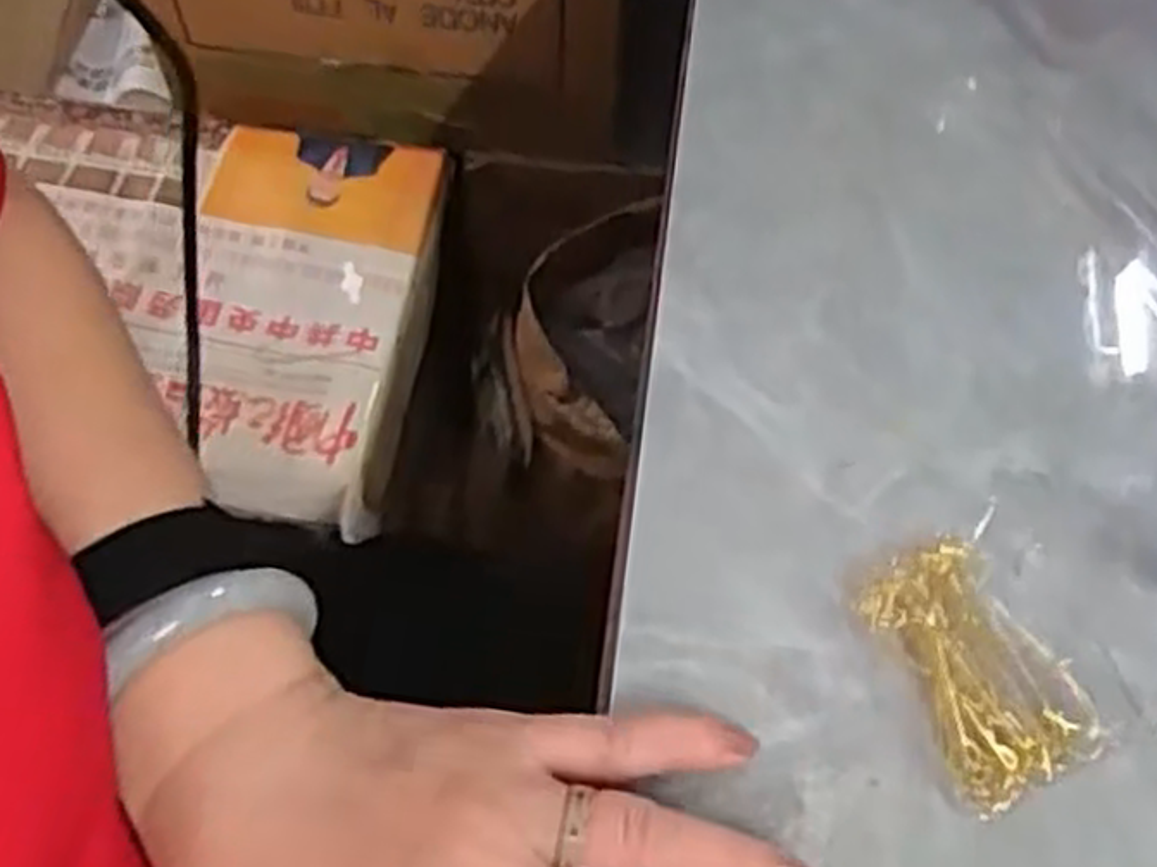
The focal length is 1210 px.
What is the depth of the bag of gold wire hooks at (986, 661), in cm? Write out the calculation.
Edge pixels: (911, 542), (1047, 784)
Real size: about 7.9 cm
Size in the image = sqrt((1047 - 911)^2 + (784 - 542)^2) = 278 px
Distance = focal length * real size / size in the image = 1210 * 7.9 / 278 = 34.4 cm
